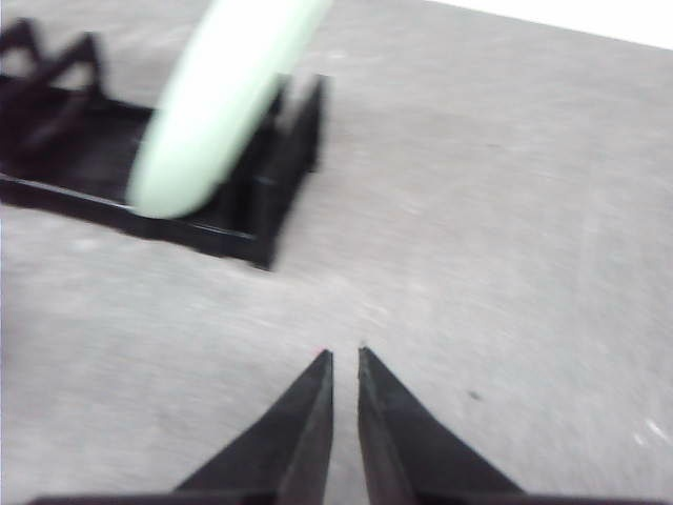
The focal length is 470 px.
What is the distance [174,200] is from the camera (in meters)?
0.243

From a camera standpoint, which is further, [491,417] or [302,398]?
[491,417]

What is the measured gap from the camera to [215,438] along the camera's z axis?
0.241 metres

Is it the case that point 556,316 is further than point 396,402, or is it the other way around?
point 556,316

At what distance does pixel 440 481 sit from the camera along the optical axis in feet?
0.227

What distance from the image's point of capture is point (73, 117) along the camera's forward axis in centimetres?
36.0

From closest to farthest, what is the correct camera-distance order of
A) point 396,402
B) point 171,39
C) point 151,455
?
point 396,402
point 151,455
point 171,39

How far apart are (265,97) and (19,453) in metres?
0.208

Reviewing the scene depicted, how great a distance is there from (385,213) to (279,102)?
0.365 feet

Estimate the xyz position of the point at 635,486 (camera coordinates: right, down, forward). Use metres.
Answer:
(0.151, 0.123, 0.248)

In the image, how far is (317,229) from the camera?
341 mm

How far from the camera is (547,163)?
0.422 meters

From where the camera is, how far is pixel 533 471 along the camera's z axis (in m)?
0.247

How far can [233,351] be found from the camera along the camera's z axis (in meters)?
0.273

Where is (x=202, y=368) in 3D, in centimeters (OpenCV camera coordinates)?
(-7.9, 6.5, 26.4)

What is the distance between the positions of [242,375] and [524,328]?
0.177 m

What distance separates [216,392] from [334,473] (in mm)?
75

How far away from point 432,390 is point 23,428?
211 mm

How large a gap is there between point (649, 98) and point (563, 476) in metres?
0.448

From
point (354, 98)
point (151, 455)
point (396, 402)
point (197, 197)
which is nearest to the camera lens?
point (396, 402)

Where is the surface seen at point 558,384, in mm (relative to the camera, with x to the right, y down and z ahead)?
(126, 79, 282)

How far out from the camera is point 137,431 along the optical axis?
23.8 cm
